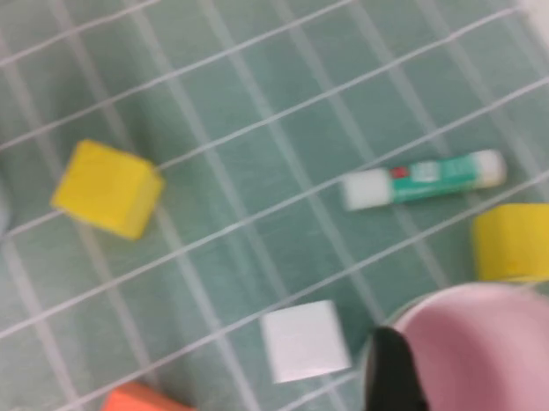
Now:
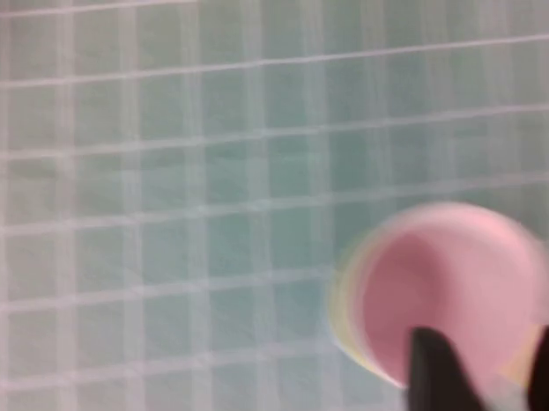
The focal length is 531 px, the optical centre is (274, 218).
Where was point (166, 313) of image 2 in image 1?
out of view
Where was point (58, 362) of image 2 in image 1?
out of view
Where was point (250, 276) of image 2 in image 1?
out of view
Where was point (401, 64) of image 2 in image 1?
out of view
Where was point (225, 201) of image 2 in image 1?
out of view
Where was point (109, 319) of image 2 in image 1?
out of view
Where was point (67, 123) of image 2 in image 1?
out of view
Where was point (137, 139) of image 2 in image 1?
out of view
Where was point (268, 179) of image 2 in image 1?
out of view
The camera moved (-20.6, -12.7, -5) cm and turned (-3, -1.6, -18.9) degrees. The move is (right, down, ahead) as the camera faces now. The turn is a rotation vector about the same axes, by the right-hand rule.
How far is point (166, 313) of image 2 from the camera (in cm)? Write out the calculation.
Match in image 1: out of view, so can't triangulate
Depth by eye ≈ 34.1 cm
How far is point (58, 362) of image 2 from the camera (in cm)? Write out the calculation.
Match in image 1: out of view, so can't triangulate
Depth by eye ≈ 33.2 cm
